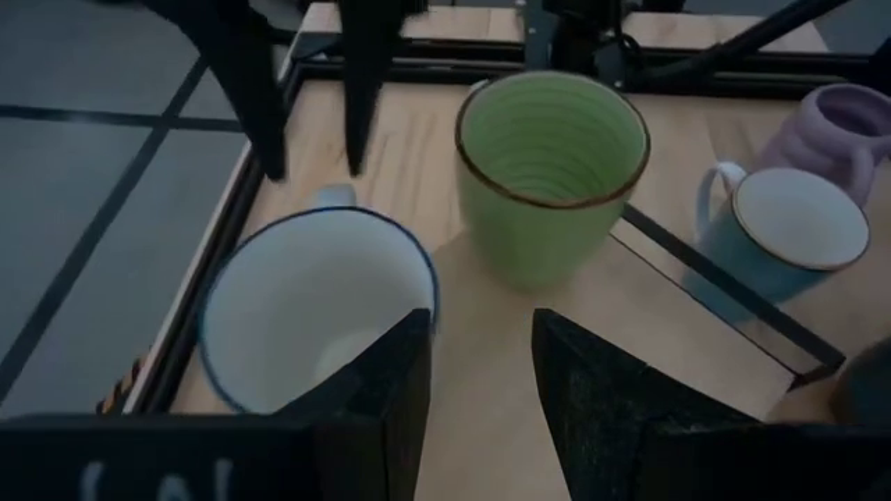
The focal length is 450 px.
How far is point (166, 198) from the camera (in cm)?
172.5
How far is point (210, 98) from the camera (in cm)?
203.3
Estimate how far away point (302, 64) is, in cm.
61.9
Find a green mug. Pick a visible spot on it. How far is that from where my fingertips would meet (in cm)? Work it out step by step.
Where the fingertips would meet: at (490, 333), depth ≈ 11.0 cm
Green mug: at (552, 137), depth ≈ 24.5 cm
Ahead = object depth − fingertip depth = 24.5 − 11.0 = 13.5 cm
Right of the fingertips ≈ 4.6 cm
Down from the fingertips ≈ -8.3 cm
Straight-line distance = √(ahead² + right² + down²) = √(13.5² + 4.6² + (-8.3)²) = 16.5 cm
